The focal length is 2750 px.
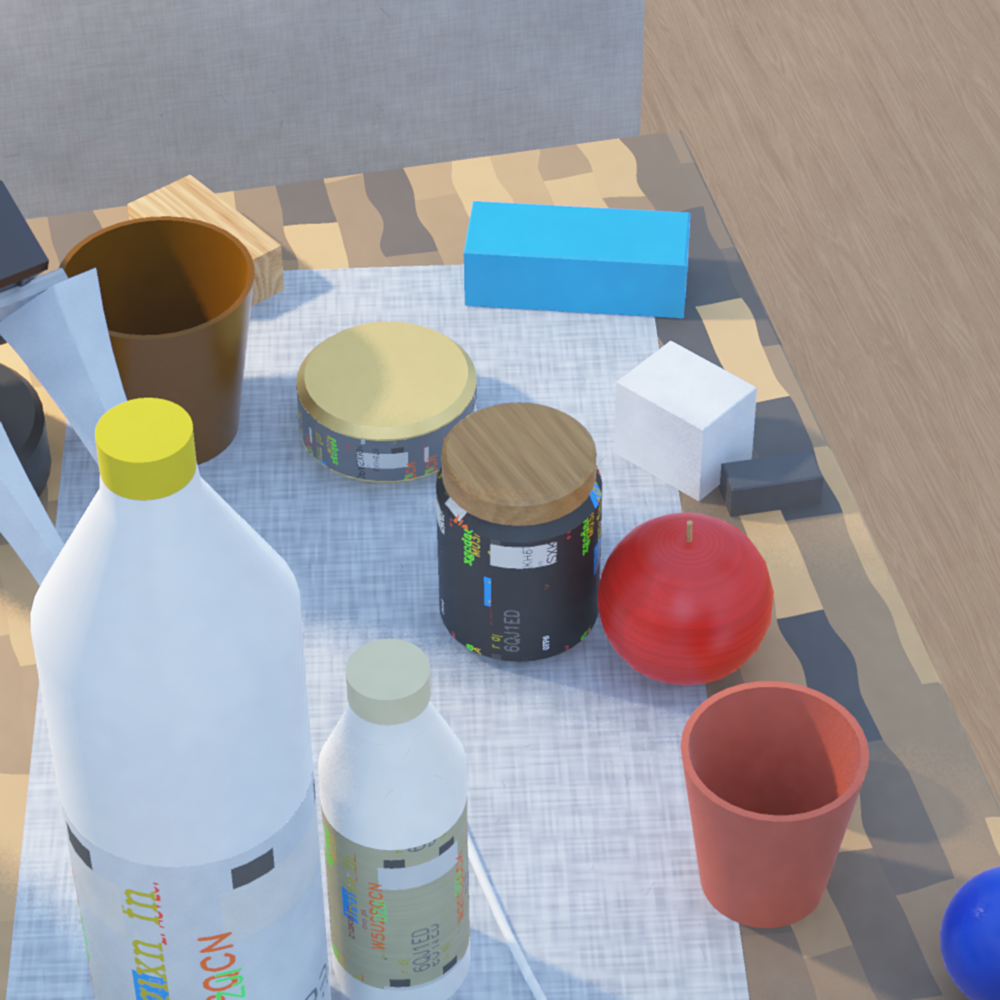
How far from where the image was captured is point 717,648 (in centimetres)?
115.2

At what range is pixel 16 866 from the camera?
44.11 inches

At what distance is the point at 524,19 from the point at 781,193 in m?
1.46

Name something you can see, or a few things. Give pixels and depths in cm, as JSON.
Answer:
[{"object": "block", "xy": [771, 483], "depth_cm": 126.1}, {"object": "cup", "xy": [770, 774], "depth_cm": 111.0}]

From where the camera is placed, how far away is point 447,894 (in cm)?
102.8

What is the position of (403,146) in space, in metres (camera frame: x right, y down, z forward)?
(-0.056, -0.206, 1.607)

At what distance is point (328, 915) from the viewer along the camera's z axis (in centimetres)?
110.1

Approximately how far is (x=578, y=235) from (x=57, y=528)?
300 mm

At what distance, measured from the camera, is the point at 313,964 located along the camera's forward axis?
1.00 m

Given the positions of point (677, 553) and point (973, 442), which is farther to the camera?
point (973, 442)

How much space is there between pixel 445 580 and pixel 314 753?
0.09 m

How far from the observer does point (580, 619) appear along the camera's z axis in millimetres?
1194

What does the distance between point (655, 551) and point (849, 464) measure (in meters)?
1.54

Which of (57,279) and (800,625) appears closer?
(57,279)

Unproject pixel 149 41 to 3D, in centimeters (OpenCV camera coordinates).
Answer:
(-19.4, -25.4, 152.2)

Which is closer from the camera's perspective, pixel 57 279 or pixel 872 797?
pixel 57 279

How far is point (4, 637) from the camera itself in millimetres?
1216

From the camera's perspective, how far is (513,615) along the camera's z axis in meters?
1.18
